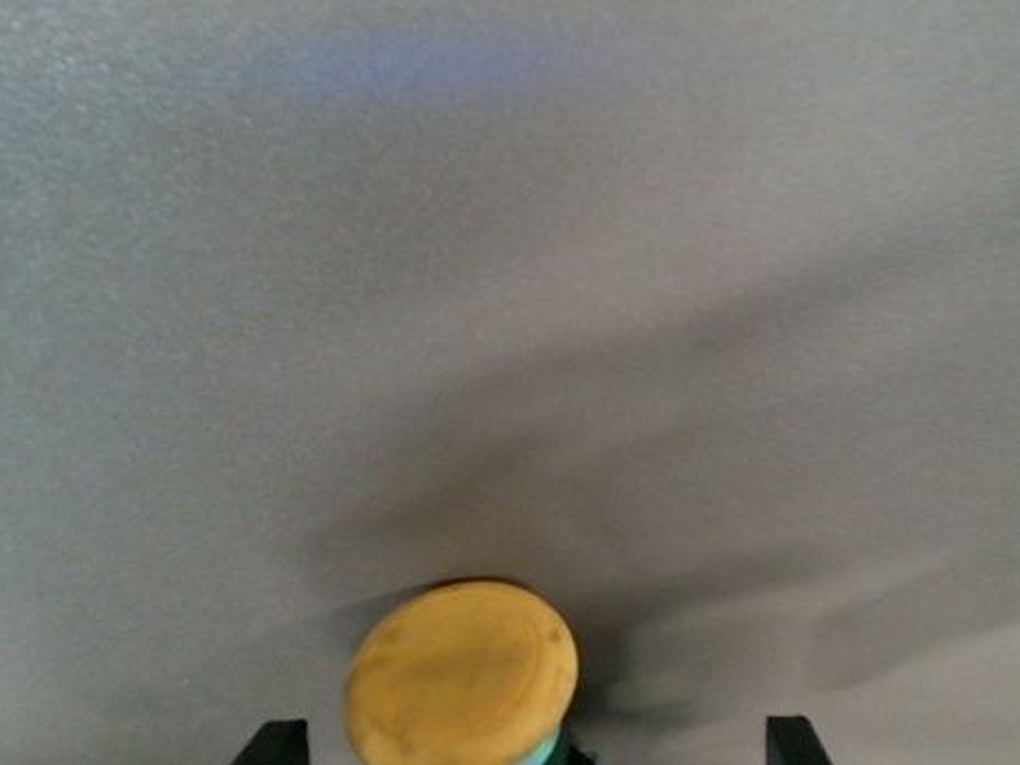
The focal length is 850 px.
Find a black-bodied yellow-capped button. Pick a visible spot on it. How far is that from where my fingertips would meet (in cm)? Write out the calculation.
Where the fingertips would meet: at (538, 739), depth ≈ 16.4 cm
Black-bodied yellow-capped button: at (467, 691), depth ≈ 13.3 cm
Forward = object depth - fingertip depth = 13.3 - 16.4 = -3.1 cm
Right of the fingertips ≈ -0.9 cm
Down from the fingertips ≈ -1.9 cm
Distance = √(forward² + right² + down²) = √((-3.1)² + (-0.9)² + (-1.9)²) = 3.7 cm
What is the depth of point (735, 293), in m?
0.125
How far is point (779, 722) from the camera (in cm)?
14.4
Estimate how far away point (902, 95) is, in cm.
11.1
